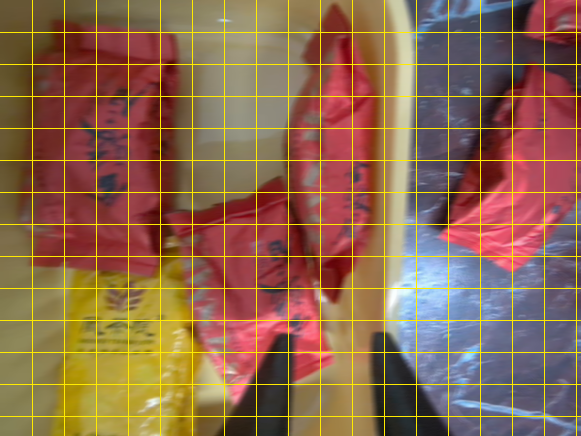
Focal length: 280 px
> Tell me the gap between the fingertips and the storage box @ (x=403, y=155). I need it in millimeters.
65 mm
